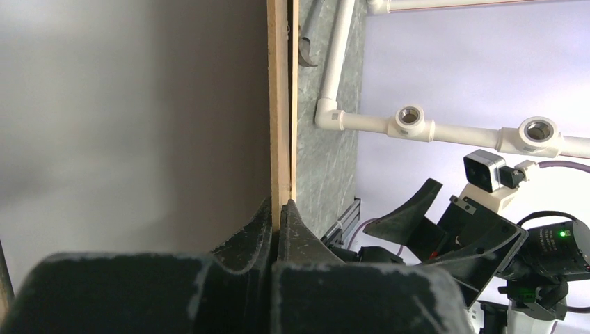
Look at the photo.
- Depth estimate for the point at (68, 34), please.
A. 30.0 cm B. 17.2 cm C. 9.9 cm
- B. 17.2 cm
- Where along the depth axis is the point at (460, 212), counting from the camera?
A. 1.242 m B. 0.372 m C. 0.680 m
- B. 0.372 m
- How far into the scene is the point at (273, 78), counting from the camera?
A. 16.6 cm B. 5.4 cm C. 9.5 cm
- C. 9.5 cm
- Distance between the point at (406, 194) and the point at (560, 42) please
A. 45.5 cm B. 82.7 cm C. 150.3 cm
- A. 45.5 cm
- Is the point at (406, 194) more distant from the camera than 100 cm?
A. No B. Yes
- A. No
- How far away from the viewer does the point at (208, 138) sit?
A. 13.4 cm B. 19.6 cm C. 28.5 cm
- C. 28.5 cm
